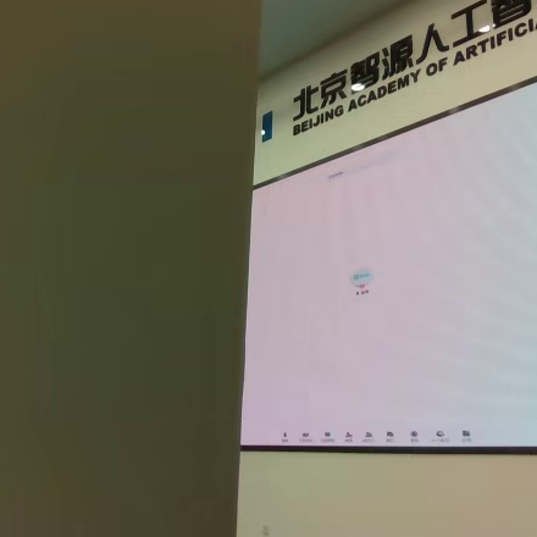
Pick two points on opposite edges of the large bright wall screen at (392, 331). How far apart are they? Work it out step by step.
Real size ≈ 195.4 cm
Endpoints: (392, 138), (392, 447)
Size in the image = 447 - 138 = 309 px
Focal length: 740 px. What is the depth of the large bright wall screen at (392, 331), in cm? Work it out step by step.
Depth = focal length * real size / size in the image = 740 * 195.4 / 309 = 467.9 cm
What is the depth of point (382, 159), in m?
4.63
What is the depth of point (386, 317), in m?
4.55
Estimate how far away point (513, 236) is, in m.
3.95
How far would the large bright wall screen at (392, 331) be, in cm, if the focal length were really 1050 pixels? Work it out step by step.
Depth = focal length * real size / size in the image = 1050 * 195.4 / 309 = 664.0 cm
